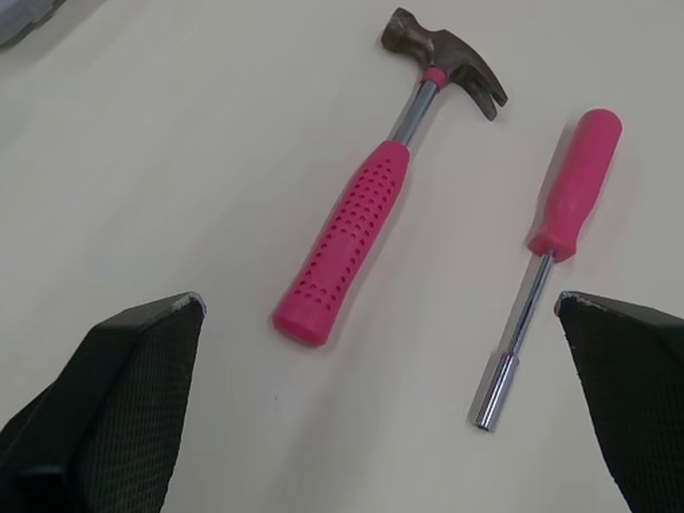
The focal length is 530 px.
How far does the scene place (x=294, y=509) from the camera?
0.184m

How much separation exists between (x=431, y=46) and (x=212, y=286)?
0.525 feet

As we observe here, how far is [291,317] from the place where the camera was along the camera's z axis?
0.198m

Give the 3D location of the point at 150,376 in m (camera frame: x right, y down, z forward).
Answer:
(-0.027, 0.017, 0.075)

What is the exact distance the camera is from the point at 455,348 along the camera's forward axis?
0.215 metres

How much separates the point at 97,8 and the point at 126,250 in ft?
0.397

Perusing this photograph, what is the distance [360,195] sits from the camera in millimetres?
221

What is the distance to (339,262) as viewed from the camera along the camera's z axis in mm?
210

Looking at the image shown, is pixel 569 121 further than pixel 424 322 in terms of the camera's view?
Yes

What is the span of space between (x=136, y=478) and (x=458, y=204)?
19.6 centimetres

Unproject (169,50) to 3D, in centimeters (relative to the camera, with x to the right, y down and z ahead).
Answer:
(-7.9, -9.5, 24.1)

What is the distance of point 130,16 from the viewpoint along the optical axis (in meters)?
0.244

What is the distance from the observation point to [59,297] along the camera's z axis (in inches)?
7.69

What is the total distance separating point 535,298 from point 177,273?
0.150m

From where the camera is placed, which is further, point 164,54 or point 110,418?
point 164,54

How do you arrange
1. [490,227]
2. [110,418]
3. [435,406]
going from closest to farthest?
1. [110,418]
2. [435,406]
3. [490,227]

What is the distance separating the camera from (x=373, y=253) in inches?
8.85

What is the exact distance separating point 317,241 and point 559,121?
0.144 meters

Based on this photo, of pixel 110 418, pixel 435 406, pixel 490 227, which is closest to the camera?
pixel 110 418

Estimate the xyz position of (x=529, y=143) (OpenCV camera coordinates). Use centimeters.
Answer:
(9.3, -5.6, 25.9)

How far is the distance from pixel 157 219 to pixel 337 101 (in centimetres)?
10.0

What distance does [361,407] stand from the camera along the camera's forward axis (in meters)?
0.201
